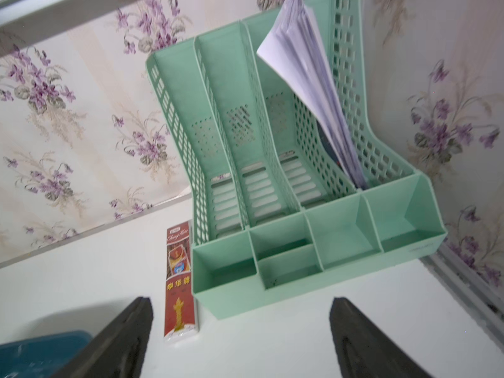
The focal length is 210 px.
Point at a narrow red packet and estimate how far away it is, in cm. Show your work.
Location: (181, 294)
Edges: (179, 335), (182, 222)
Span in the image = sqrt((182 - 179)^2 + (335 - 222)^2) = 113 px
True span ≈ 19.2 cm
Distance from the camera = focal length * true span / span in the image = 210 * 19.2 / 113 = 35.7 cm
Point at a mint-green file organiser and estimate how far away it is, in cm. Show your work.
Location: (292, 196)
Edges: (245, 19), (327, 285)
Span in the image = sqrt((327 - 245)^2 + (285 - 19)^2) = 278 px
True span ≈ 41.4 cm
Distance from the camera = focal length * true span / span in the image = 210 * 41.4 / 278 = 31.3 cm
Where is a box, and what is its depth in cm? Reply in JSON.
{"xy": [24, 353], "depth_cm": 32.5}
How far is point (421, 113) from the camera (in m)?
0.330
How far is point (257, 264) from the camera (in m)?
0.262
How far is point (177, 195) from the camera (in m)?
0.562
